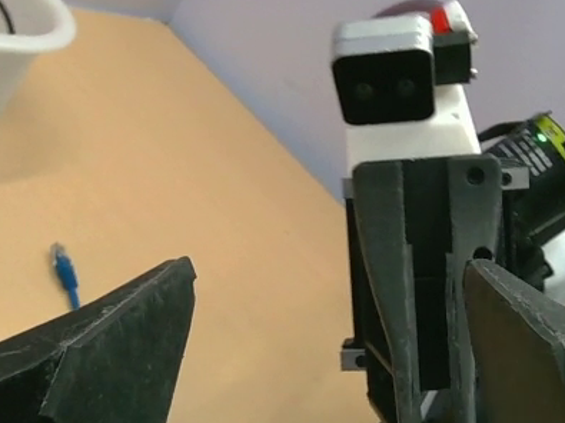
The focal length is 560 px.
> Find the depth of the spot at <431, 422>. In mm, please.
178 millimeters
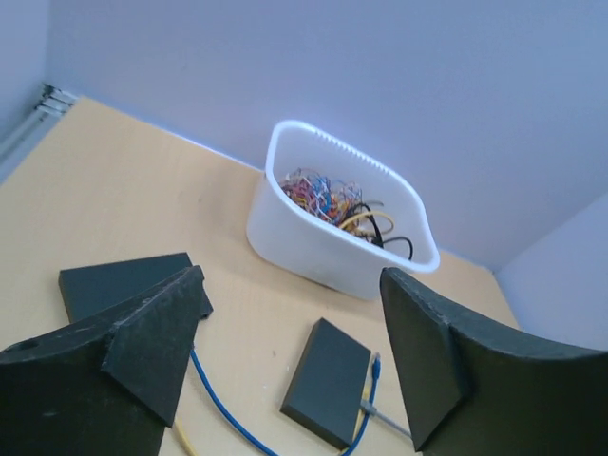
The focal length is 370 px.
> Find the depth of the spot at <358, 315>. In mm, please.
661 millimeters
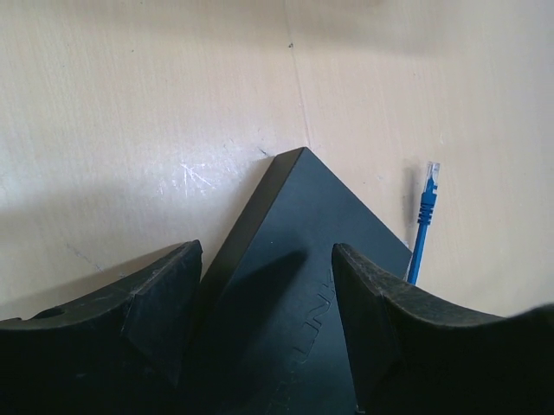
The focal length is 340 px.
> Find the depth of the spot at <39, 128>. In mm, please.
118 millimeters
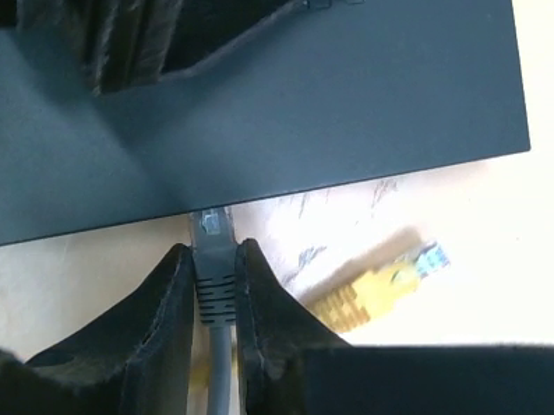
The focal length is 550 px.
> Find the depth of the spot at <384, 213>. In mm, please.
164 millimeters
